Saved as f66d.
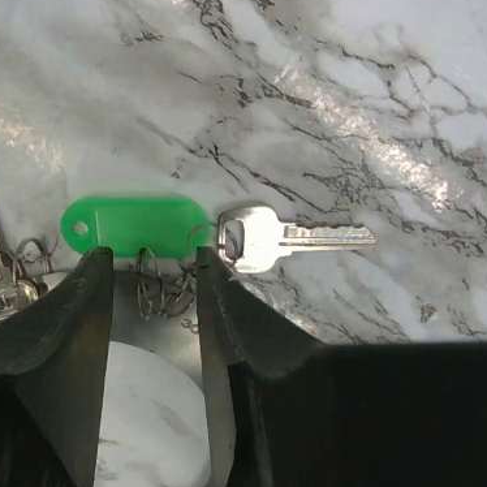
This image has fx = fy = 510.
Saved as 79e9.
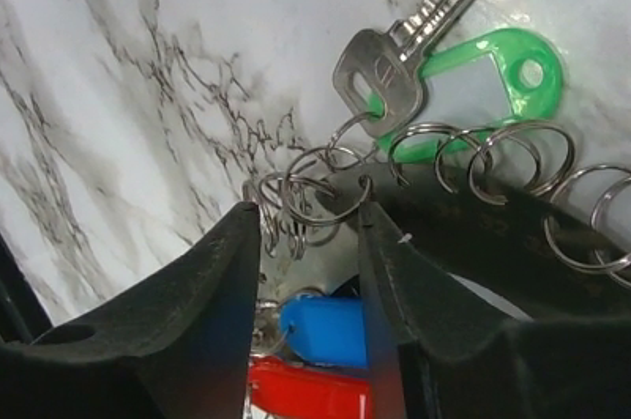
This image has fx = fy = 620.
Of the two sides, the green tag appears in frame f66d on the left.
